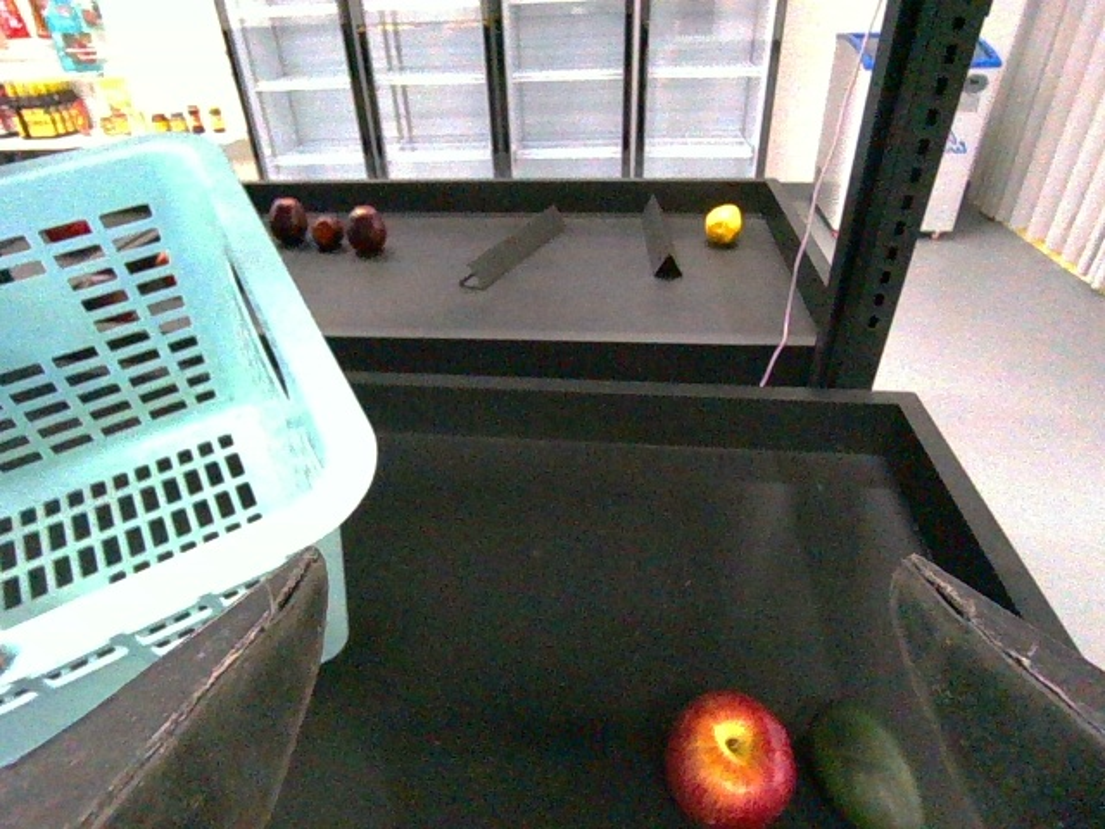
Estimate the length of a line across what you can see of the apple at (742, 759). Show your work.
True size ≈ 7.8 cm
Opposite edges: (667, 759), (793, 759)
Apparent size = 793 − 667 = 126 px
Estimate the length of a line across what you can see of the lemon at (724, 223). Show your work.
True size ≈ 8.0 cm
Opposite edges: (724, 204), (724, 247)
Apparent size = 247 − 204 = 43 px
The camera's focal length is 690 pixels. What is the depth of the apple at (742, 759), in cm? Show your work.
Distance from the camera = focal length × true size ÷ apparent size = 690 × 7.8 ÷ 126 = 42.7 cm
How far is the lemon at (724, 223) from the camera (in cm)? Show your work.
Distance from the camera = focal length × true size ÷ apparent size = 690 × 8.0 ÷ 43 = 128.4 cm
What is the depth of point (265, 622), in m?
0.08
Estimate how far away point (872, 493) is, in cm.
71.7
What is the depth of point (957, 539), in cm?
59.3
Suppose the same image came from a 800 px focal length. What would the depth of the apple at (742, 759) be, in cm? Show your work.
Distance from the camera = focal length × true size ÷ apparent size = 800 × 7.8 ÷ 126 = 49.5 cm
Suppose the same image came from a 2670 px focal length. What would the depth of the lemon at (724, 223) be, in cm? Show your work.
Distance from the camera = focal length × true size ÷ apparent size = 2670 × 8.0 ÷ 43 = 496.7 cm
